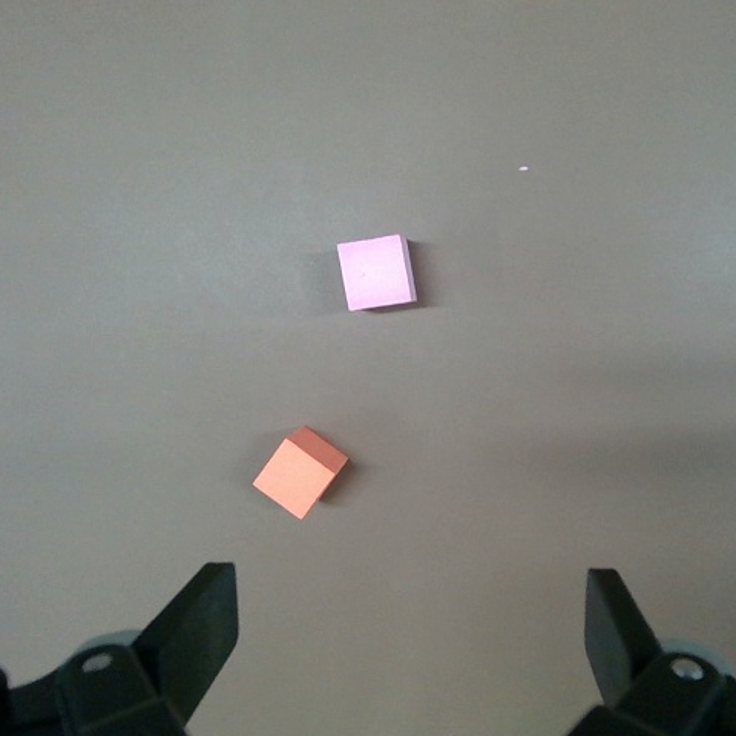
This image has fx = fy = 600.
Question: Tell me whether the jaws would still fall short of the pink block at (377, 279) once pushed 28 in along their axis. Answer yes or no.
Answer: no

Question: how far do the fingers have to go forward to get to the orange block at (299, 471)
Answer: approximately 0.409 m

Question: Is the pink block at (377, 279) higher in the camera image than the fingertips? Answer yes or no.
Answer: yes

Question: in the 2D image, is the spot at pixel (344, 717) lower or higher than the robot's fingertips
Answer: lower

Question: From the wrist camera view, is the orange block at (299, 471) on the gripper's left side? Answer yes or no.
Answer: yes

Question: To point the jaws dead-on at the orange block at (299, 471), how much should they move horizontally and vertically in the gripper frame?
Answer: left: 0.136 m and down: 0.068 m

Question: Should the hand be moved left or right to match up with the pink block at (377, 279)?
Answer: left

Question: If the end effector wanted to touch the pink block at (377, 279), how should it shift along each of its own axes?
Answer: left: 0.057 m, up: 0.116 m and forward: 0.401 m

